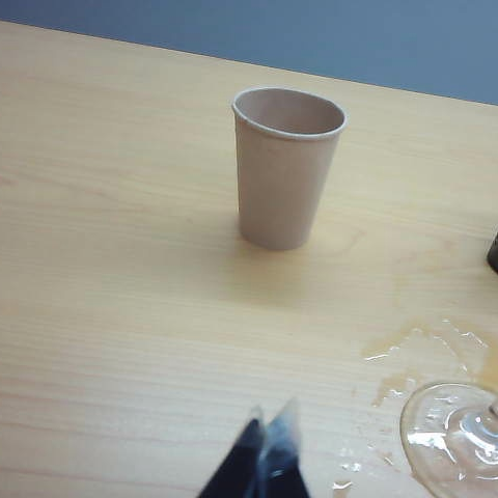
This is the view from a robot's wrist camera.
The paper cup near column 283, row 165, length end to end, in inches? 4.3
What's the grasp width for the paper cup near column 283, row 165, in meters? 0.060
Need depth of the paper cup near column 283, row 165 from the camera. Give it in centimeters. 28.6
